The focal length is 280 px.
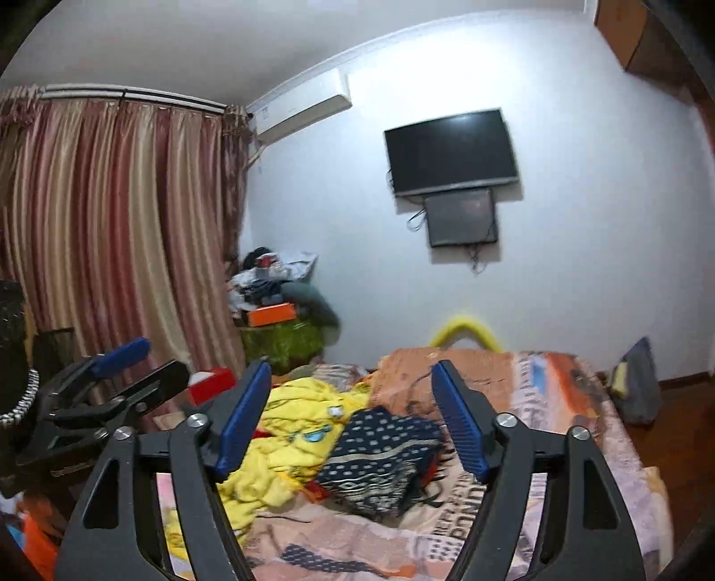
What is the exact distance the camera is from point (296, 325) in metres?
1.745

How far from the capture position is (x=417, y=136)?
4.432 ft

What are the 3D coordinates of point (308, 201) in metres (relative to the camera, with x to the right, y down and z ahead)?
(-0.295, -0.684, 1.886)

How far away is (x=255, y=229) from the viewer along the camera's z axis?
7.232 ft

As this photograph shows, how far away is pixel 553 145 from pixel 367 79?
4.146 ft

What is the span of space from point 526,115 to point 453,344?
1421 mm

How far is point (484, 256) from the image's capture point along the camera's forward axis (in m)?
1.370

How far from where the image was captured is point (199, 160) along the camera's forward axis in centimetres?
170.6

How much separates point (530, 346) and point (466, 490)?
1.264 m

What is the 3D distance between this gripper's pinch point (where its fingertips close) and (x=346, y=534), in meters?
0.400

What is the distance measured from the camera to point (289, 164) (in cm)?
191.8

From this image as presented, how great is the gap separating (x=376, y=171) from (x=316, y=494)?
5.437 ft

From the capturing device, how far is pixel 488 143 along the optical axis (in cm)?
116.1

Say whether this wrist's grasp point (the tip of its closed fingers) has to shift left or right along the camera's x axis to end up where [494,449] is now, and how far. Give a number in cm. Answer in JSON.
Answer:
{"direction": "right", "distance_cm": 4.5}

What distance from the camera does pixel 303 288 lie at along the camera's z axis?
5.703 ft

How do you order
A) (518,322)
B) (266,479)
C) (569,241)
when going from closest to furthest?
(266,479) → (569,241) → (518,322)

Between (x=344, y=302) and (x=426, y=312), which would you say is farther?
(x=344, y=302)

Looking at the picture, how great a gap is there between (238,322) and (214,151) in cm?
140.5

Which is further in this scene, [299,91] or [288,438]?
[299,91]

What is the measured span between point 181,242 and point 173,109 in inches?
43.34

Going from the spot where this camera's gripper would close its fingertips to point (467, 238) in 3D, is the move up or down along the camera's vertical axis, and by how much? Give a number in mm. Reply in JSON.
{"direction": "up", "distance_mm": 339}

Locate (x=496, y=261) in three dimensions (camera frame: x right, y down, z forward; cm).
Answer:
(80.0, -18.9, 133.9)

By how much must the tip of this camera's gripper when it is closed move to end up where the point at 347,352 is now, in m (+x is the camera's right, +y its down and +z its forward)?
(-0.011, 0.361, 1.813)

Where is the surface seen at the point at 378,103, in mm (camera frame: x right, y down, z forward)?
(189, -1256, 1471)

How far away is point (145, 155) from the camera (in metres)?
1.297

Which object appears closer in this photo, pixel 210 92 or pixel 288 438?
pixel 288 438

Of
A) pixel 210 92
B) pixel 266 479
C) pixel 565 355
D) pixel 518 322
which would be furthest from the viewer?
pixel 210 92
